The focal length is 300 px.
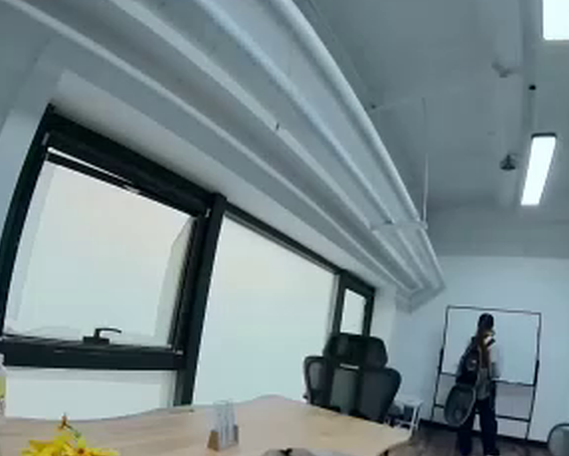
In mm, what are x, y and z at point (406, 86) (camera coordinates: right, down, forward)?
(999, -1201, 2397)

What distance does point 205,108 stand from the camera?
4.176ft

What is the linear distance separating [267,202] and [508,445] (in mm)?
3930

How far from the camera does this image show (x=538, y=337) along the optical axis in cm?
280.4

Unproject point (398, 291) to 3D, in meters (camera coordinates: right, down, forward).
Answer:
(1.449, 0.765, 3.597)

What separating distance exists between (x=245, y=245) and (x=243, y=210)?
0.23m

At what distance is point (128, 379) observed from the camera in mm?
1143

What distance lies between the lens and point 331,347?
147.7cm

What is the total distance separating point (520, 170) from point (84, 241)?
3957 mm

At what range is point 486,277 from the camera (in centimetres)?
349.7

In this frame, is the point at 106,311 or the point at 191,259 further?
the point at 191,259

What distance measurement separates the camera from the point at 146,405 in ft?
3.90

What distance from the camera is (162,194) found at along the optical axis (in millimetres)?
1365

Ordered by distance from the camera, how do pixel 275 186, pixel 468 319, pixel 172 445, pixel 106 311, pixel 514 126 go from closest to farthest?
pixel 172 445
pixel 106 311
pixel 275 186
pixel 514 126
pixel 468 319

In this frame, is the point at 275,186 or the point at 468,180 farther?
the point at 468,180

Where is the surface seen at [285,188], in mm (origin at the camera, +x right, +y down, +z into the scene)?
(6, -225, 1712)

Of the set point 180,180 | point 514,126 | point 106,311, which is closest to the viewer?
point 106,311

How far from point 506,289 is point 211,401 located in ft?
12.24

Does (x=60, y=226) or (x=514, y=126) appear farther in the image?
(x=514, y=126)

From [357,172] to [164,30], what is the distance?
1136mm

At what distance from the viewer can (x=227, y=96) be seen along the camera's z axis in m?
1.26

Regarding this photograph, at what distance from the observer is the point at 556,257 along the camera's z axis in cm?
308.8

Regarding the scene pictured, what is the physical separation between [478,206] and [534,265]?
1112 mm
